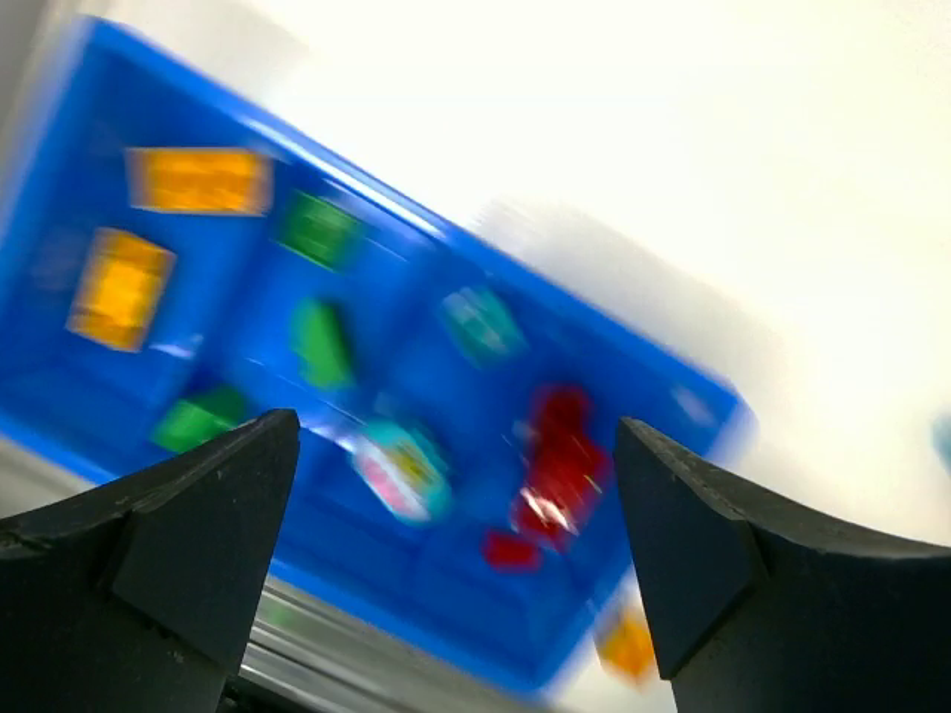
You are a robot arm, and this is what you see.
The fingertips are 0.210 m off the table.
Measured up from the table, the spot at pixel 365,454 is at 0.042 m.
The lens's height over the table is 0.352 m.
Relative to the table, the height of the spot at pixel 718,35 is 0.000 m.
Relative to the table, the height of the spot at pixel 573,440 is 0.046 m.
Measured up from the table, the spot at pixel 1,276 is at 0.083 m.
